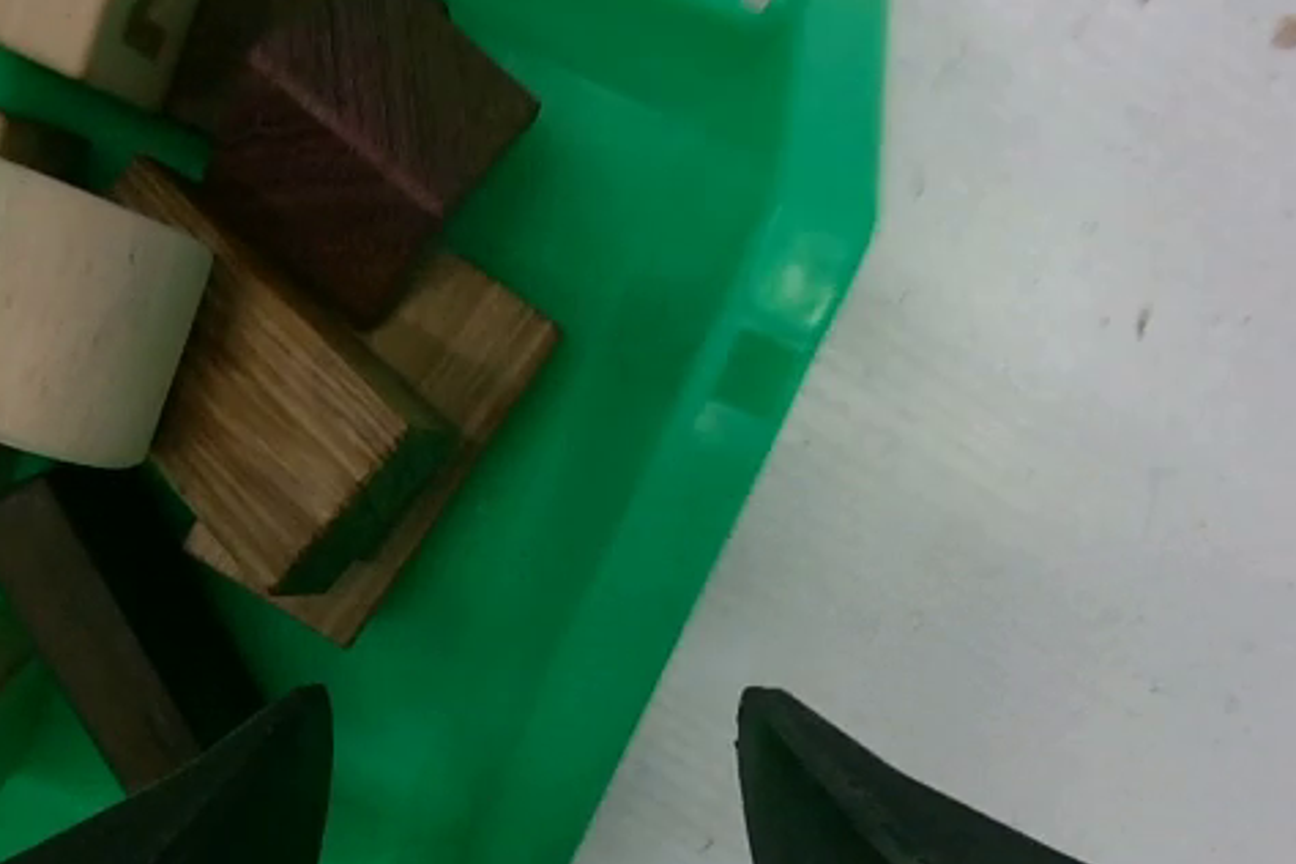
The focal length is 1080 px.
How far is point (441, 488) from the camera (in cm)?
16.3
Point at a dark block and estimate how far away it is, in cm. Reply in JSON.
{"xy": [77, 545], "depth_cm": 14.9}
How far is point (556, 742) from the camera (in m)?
0.11
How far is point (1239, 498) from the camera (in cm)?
18.1
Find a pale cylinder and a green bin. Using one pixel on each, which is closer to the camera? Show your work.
Pale cylinder: at (53, 304), depth: about 11.7 cm
Green bin: at (684, 203), depth: about 16.4 cm
Compare the depths: 11.7 < 16.4
Closer: pale cylinder
